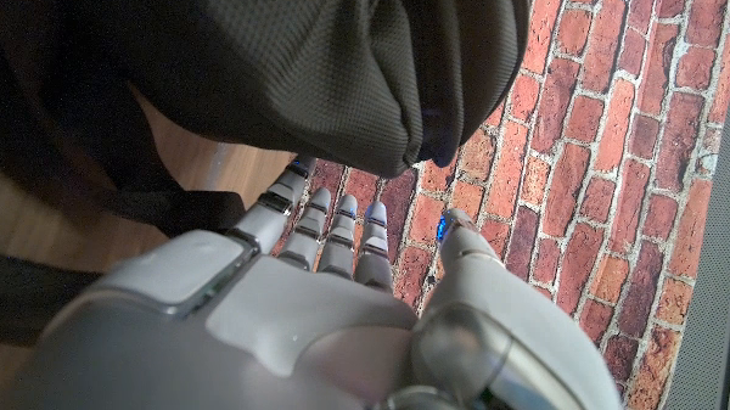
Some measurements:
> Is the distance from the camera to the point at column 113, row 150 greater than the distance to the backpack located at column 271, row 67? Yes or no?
yes
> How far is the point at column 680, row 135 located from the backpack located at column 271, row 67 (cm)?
Around 86.0 centimeters, point to point.
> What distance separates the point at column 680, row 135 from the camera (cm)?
Looks like 57.8 centimeters.
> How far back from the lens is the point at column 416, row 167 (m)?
Looks like 0.536 meters.
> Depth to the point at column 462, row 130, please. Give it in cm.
Its depth is about 14.9 centimeters.
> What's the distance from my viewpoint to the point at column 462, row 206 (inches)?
It's roughly 21.4 inches from the lens.
